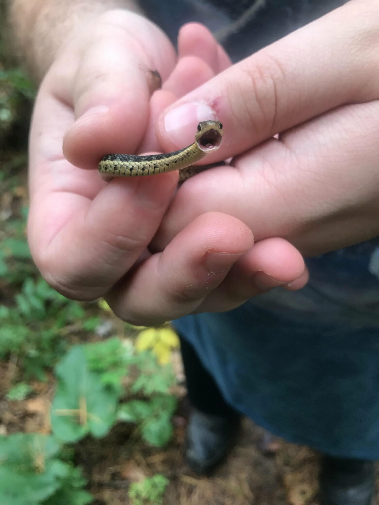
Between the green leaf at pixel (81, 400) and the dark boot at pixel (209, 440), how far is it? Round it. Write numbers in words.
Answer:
Twenty-five centimetres.
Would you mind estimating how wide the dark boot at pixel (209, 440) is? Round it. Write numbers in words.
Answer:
Twelve centimetres.
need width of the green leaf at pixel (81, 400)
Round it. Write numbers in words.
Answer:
Eleven centimetres.
